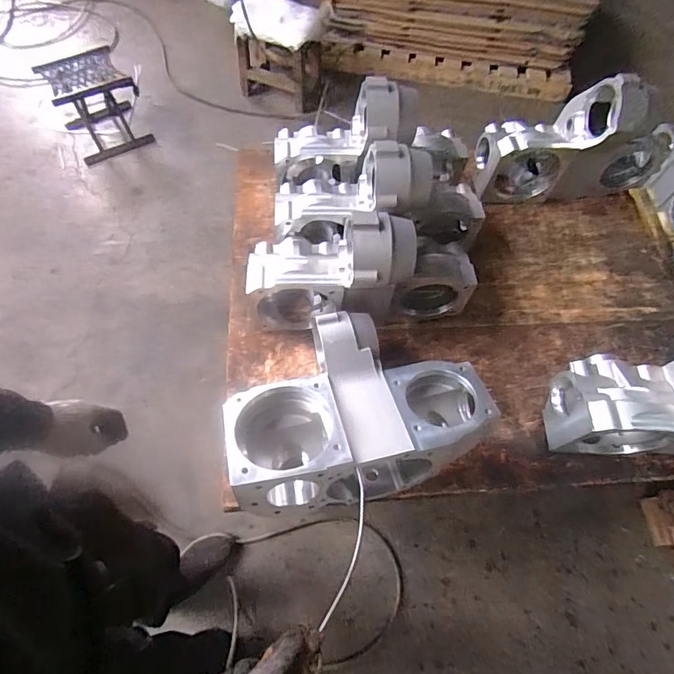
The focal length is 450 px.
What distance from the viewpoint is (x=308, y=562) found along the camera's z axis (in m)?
1.172

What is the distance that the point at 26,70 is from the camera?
2.168m

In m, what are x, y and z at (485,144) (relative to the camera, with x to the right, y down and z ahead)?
(0.364, -0.473, 1.100)

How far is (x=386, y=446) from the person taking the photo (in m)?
0.711

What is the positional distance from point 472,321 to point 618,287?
1.258 feet

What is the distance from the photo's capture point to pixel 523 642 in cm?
112.7

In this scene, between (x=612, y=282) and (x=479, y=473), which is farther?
(x=612, y=282)

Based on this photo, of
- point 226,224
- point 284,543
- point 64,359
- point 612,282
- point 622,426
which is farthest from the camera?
point 226,224

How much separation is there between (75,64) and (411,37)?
1351 millimetres

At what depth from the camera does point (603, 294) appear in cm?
105.1

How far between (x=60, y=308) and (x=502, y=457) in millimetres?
1410

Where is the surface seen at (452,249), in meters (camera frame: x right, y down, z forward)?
(0.240, -0.182, 0.934)

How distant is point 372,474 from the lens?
80.1cm

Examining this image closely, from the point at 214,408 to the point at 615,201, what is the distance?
1.256 m

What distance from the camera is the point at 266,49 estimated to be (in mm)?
1857

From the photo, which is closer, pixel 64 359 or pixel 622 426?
pixel 622 426

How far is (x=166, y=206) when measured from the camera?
5.537ft

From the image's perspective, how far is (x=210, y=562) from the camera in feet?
3.737

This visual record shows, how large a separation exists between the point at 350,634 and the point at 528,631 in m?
0.457

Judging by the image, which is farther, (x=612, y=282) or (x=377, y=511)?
(x=377, y=511)

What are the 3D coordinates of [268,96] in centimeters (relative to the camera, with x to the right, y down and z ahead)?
(-29.7, -104.1, 193.8)

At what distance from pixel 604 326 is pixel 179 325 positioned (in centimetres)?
120.2

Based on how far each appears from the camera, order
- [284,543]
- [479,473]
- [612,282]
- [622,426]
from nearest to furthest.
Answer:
1. [622,426]
2. [479,473]
3. [612,282]
4. [284,543]
